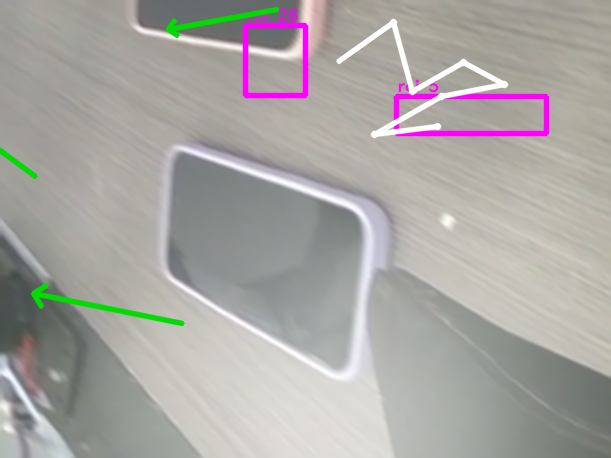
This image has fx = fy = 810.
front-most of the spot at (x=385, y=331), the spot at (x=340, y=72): The spot at (x=385, y=331).
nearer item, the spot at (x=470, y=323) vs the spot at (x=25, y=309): The spot at (x=470, y=323).
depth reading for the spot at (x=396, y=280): 5.4 inches.
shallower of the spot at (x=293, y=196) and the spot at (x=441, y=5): The spot at (x=441, y=5).
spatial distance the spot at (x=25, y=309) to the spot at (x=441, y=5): 16.5 inches.
